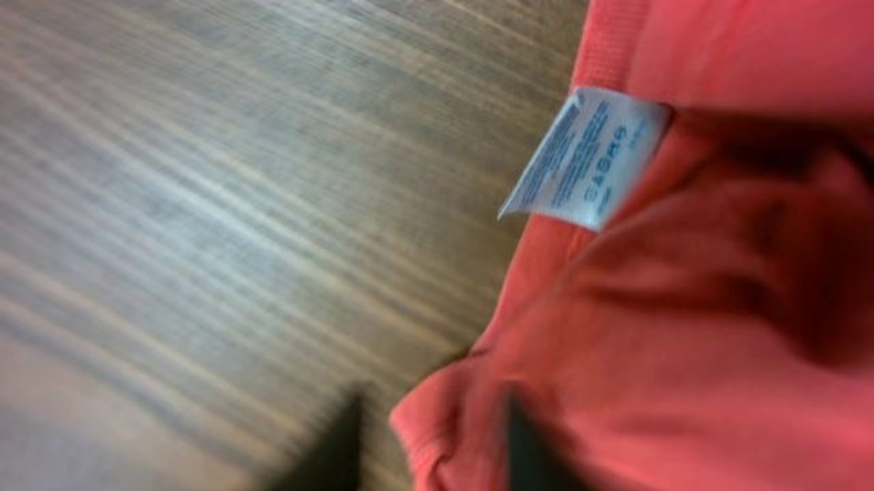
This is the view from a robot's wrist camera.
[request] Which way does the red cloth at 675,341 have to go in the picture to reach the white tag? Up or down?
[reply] up
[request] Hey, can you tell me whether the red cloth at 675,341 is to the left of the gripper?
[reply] no
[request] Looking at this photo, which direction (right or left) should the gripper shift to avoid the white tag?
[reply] left
